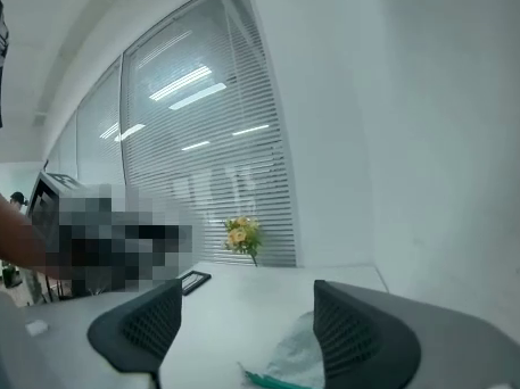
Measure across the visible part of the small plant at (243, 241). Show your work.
Actual size ≈ 14.3 cm
Endpoints: (225, 241), (260, 241)
Apparent size = 260 - 225 = 35 px
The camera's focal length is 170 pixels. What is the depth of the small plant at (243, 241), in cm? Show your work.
Depth = focal length * actual size / apparent size = 170 * 14.3 / 35 = 69.5 cm
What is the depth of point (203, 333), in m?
0.38
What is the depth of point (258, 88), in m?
0.69
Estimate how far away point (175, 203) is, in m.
0.93
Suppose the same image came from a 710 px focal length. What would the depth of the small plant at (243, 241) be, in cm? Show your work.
Depth = focal length * actual size / apparent size = 710 * 14.3 / 35 = 290.1 cm
